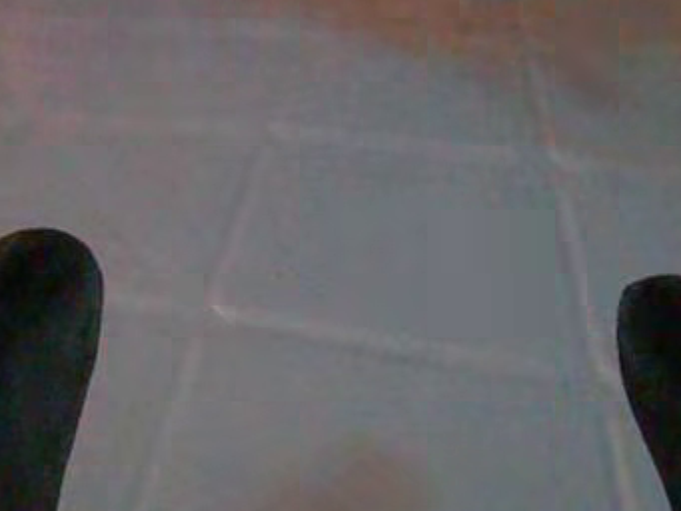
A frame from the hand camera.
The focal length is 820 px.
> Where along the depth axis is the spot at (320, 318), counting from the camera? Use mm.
225
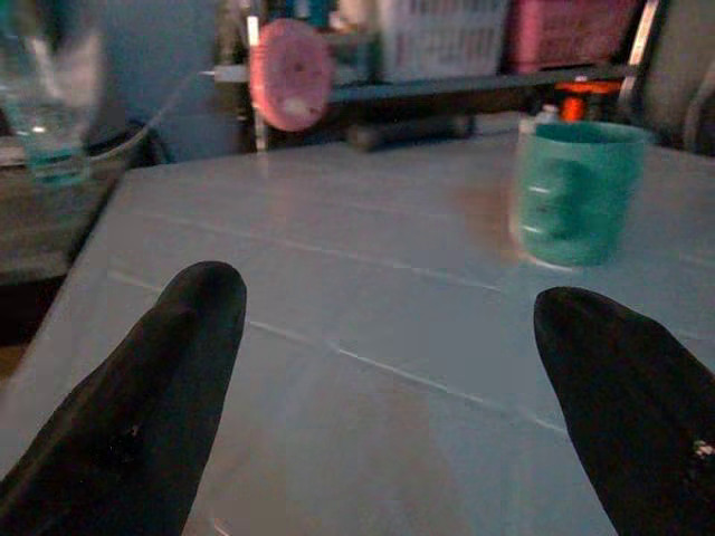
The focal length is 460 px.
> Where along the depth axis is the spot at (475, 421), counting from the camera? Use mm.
202
